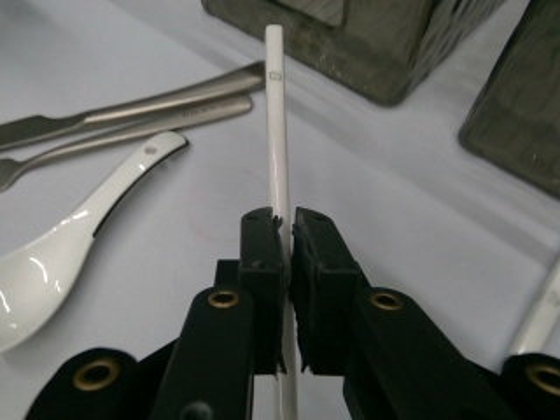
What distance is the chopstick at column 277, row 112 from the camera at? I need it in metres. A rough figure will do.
roughly 0.12 metres
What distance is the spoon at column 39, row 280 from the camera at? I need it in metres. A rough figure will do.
roughly 0.16 metres
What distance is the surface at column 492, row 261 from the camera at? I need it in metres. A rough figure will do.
roughly 0.16 metres
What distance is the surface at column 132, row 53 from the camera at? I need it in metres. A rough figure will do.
roughly 0.23 metres
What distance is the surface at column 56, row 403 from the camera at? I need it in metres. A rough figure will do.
roughly 0.05 metres
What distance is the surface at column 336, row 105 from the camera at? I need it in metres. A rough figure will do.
roughly 0.20 metres
